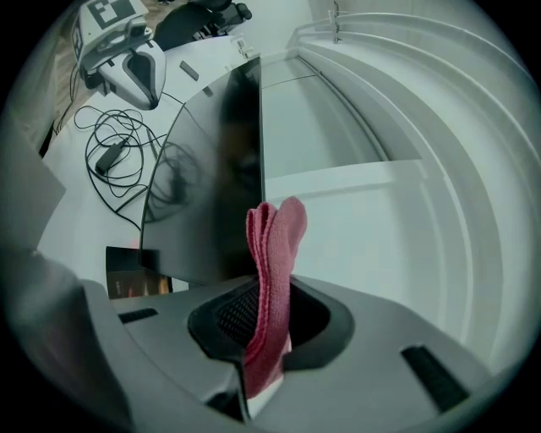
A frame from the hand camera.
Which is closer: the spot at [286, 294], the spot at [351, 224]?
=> the spot at [286, 294]
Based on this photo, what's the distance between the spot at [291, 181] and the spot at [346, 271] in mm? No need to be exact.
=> 364 millimetres
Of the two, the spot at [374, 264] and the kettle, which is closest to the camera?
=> I can't find the kettle in this picture.
